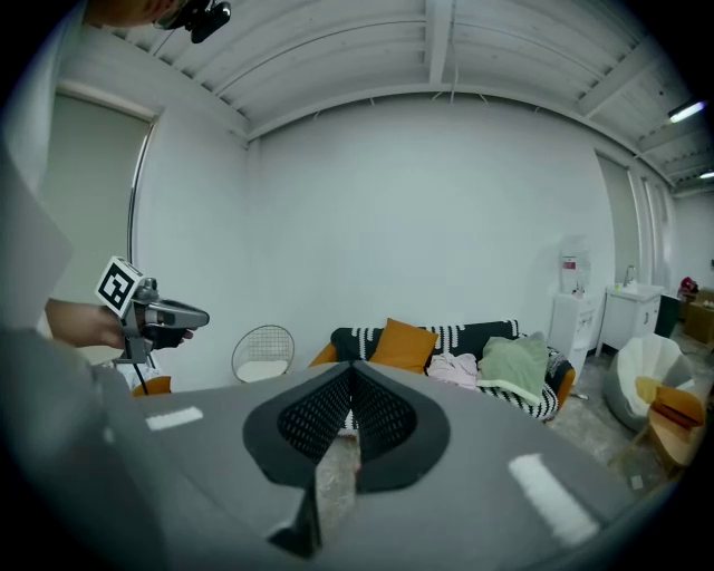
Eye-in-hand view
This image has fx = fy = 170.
The distance from the camera to the spot at pixel (224, 239) is 119 centimeters.
Along the camera's viewing axis, the spot at pixel (480, 319) is 113 centimeters out.
The distance from the spot at pixel (379, 251) to the spot at pixel (480, 329) is 99 centimeters.
The camera's distance to the spot at pixel (480, 329) comes out to 109 centimeters.
The estimated depth of the spot at pixel (417, 207) from the camera is 115 centimeters.
The camera is separated from the spot at pixel (231, 224) by 125 centimeters.
The camera sees the spot at pixel (244, 298) at a depth of 138 centimeters.
